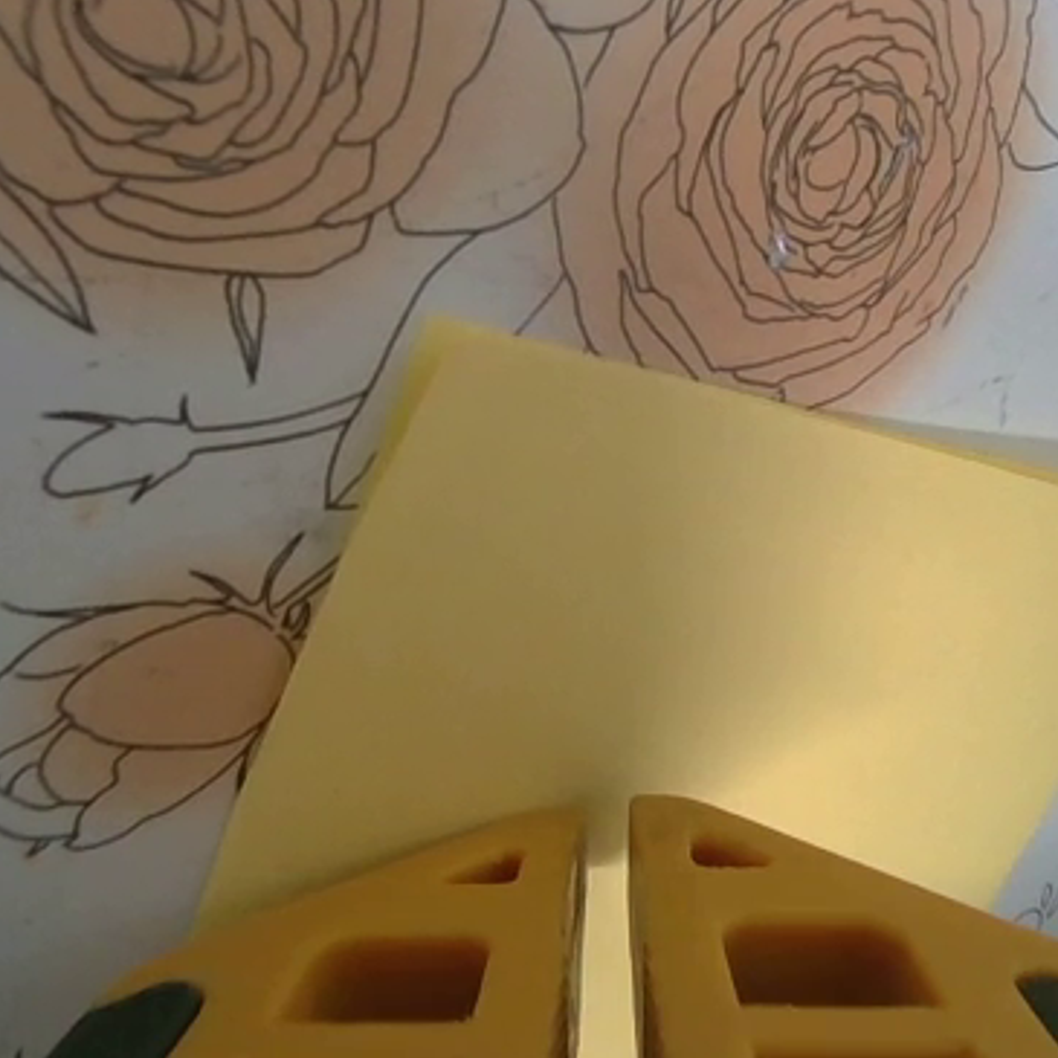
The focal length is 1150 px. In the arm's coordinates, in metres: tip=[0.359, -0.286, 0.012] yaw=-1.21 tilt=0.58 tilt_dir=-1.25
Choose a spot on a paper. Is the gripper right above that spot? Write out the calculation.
Paper: at (624, 584)
Spot straight below the gripper: (591, 841)
Gap right in the picture: about 0.002 m
Gap up in the picture: about 0.026 m
Picture right, in the arm's axes = (cos(yaw), sin(yaw)) = (cos(-1.21), sin(-1.21)) = (0.353, -0.936)
Picture up, in the arm's axes = (-sin(yaw), cos(yaw)) = (0.936, 0.353)
Move = gap right * picture right + gap up * picture up = 0.002 * (0.353, -0.936) + 0.026 * (0.936, 0.353) = (0.025, 0.007) m
Target = tip + move = (0.359, -0.286) + (0.025, 0.007) = (0.384, -0.279) m
Length of the move = sqrt(0.025^2 + 0.007^2) = 0.026 m
Lined up (within 0.02 m)? 0.026 >= 0.02, so no
